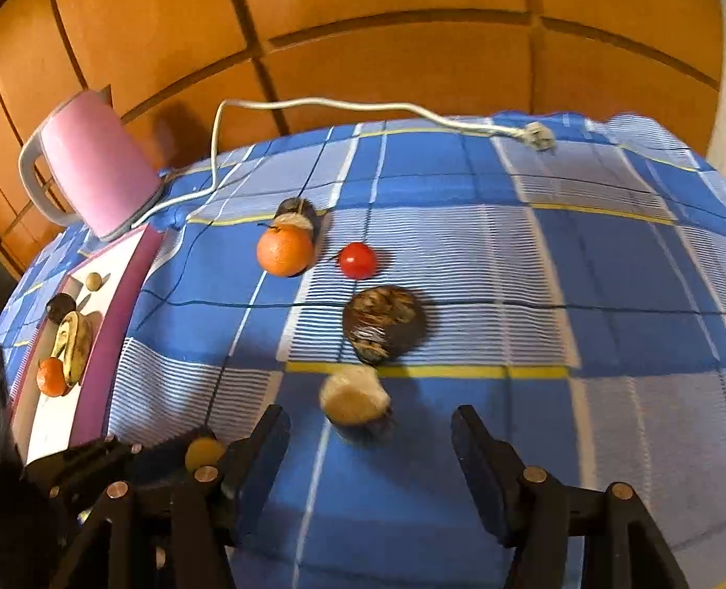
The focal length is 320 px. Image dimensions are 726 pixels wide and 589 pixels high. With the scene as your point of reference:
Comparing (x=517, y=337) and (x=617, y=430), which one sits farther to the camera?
(x=517, y=337)

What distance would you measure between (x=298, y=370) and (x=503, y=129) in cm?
35.1

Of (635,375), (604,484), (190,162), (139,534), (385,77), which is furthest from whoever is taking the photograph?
(190,162)

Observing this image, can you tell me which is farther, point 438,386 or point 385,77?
point 385,77

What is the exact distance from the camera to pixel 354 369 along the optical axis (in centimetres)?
15.3

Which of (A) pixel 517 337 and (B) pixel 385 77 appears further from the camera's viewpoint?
(B) pixel 385 77

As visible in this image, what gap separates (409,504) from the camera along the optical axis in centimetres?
12.2

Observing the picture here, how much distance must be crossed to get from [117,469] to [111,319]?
0.477 ft

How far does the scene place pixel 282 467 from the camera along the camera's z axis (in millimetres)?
144

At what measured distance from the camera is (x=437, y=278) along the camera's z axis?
0.686 feet

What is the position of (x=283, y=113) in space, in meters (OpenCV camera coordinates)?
(-0.125, -0.290, 0.444)

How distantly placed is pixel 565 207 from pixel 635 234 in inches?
2.75

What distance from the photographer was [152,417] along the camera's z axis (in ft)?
0.540

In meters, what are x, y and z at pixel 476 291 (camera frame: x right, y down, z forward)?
(0.072, -0.002, 0.195)

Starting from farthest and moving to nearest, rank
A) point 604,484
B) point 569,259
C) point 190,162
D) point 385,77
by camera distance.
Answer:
point 190,162, point 385,77, point 569,259, point 604,484

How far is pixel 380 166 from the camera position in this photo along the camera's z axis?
0.321m

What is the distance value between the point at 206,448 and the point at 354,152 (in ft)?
1.093

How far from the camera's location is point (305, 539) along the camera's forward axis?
116 mm

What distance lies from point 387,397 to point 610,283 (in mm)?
176

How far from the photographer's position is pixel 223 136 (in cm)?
46.8

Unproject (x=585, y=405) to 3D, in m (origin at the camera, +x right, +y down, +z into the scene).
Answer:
(0.116, 0.055, 0.131)

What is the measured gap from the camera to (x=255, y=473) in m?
0.075

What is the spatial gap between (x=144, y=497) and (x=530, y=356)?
18.4cm
